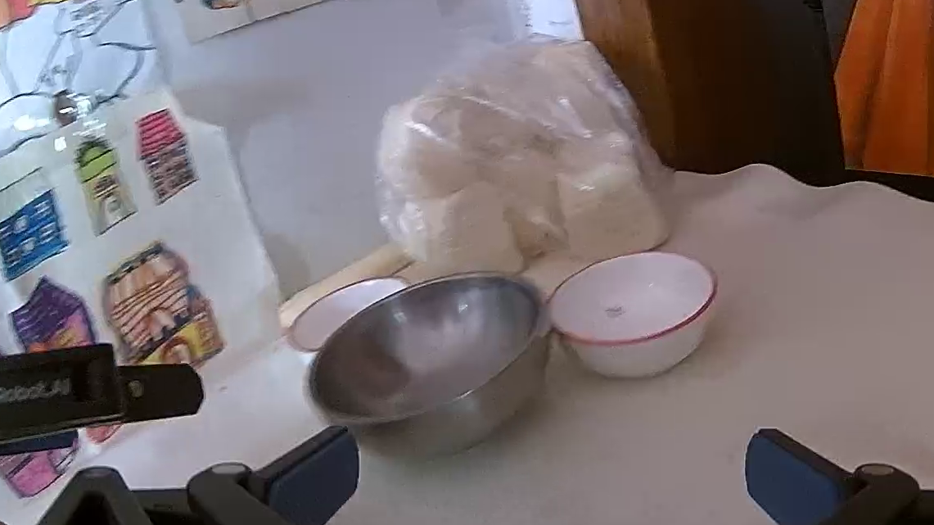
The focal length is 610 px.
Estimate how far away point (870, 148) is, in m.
0.63
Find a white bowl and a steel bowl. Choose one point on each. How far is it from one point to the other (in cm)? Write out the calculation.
White bowl: at (633, 314), depth ≈ 33.8 cm
Steel bowl: at (442, 362), depth ≈ 31.7 cm
Difference across the image ≈ 10.6 cm
Depth difference = 33.8 − 31.7 = 2.1 cm
Distance = √(difference across the image² + depth difference²) = √(10.6² + 2.1²) = 10.8 cm
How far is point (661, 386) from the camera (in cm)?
29.3
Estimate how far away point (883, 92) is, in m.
0.58
